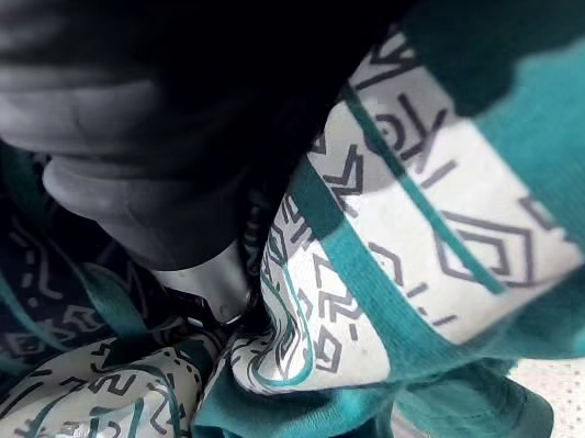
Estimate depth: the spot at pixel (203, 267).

6.9 cm or so.

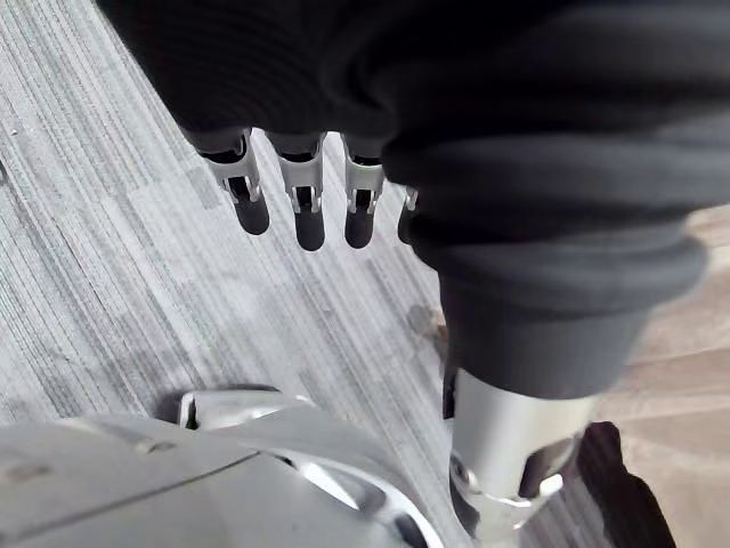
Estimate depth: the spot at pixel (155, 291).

55.4 cm or so.

